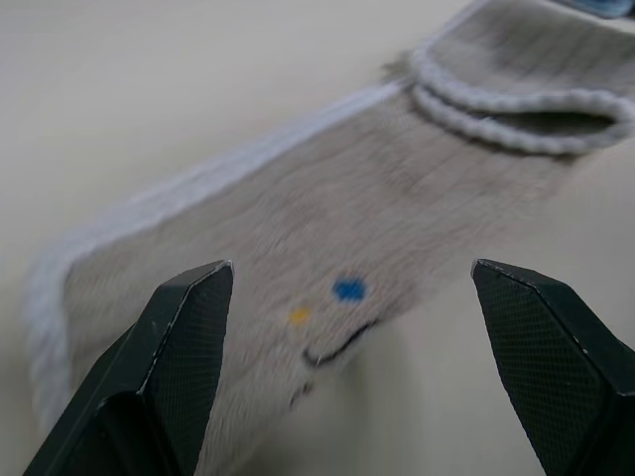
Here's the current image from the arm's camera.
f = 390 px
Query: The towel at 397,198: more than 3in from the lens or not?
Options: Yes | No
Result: Yes
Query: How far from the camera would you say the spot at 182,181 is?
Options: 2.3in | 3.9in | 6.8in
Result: 6.8in
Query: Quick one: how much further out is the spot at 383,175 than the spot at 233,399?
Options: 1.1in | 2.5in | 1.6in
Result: 2.5in
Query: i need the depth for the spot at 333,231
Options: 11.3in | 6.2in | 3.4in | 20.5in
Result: 6.2in
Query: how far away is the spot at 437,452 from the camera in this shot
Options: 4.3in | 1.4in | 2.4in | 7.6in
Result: 4.3in
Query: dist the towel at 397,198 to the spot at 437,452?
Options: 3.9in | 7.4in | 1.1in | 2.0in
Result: 3.9in
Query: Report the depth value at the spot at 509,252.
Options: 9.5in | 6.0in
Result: 6.0in
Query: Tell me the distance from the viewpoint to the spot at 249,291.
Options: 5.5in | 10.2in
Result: 5.5in
